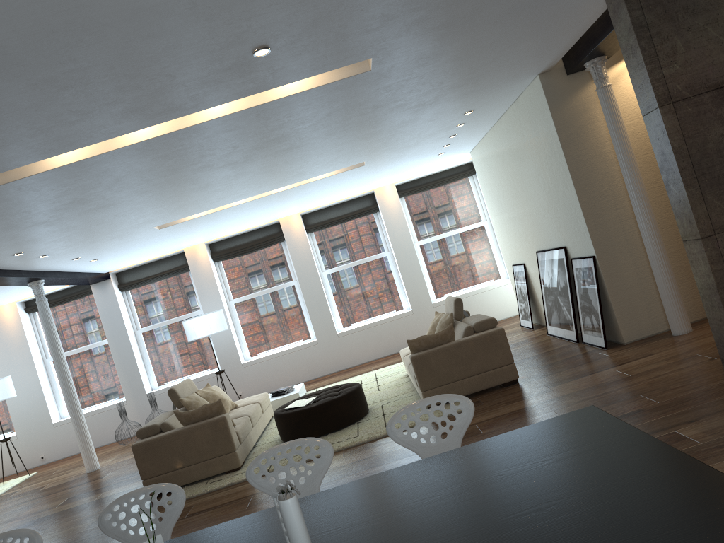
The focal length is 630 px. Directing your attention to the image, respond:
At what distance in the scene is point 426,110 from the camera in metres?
6.69

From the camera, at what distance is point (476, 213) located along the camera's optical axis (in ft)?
39.3

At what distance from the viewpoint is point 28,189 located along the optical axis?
512 centimetres

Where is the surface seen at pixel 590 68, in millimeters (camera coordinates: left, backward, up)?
(-2320, -6359, 2054)

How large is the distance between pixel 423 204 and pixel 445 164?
1.11m

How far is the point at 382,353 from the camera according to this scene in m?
11.6

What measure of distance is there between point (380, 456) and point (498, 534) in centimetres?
380

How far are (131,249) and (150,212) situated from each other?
99.7 inches

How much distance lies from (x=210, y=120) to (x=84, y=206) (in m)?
2.18

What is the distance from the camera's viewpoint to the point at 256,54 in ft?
12.6

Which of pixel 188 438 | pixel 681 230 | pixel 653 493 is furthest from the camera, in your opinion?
pixel 188 438

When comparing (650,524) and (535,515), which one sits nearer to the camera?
(650,524)

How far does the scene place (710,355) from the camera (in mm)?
5230

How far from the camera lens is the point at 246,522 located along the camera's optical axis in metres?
2.37

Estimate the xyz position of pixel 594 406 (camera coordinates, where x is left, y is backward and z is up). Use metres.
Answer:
(-0.91, -2.45, -0.53)

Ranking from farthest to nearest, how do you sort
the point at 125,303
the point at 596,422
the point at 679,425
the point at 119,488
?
the point at 125,303 > the point at 119,488 > the point at 679,425 > the point at 596,422

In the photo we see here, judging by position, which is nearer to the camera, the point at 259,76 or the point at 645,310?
the point at 259,76

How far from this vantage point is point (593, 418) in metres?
2.31

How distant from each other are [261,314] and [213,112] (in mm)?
7406

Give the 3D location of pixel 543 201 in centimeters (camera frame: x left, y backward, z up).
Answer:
(-224, -773, 86)

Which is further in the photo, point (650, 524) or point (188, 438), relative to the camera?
point (188, 438)

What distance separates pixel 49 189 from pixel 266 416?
4176mm

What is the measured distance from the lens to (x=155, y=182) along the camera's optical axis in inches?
241
